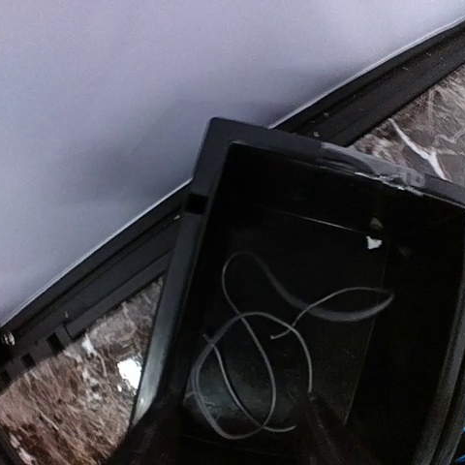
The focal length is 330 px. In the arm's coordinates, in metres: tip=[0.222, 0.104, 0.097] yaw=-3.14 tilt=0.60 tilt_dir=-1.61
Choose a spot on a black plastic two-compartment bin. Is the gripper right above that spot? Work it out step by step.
Black plastic two-compartment bin: pixel (311, 218)
Where the gripper would land: (233, 357)
Offset right in the picture: about 0.046 m
Offset up in the picture: about 0.078 m
Picture right, in the arm's axes = (cos(yaw), sin(yaw)) = (cos(-3.14), sin(-3.14)) = (-1.000, -0.002)
Picture up, in the arm's axes = (-sin(yaw), cos(yaw)) = (0.002, -1.000)
Move = offset right * picture right + offset up * picture up = 0.046 * (-1.000, -0.002) + 0.078 * (0.002, -1.000) = (-0.046, -0.078) m
Target = tip + move = (0.222, 0.104) + (-0.046, -0.078) = (0.176, 0.026) m
Length of the move = sqrt((-0.046)^2 + (-0.078)^2) = 0.091 m
Lined up (within 0.02 m)? 0.091 >= 0.02, so no
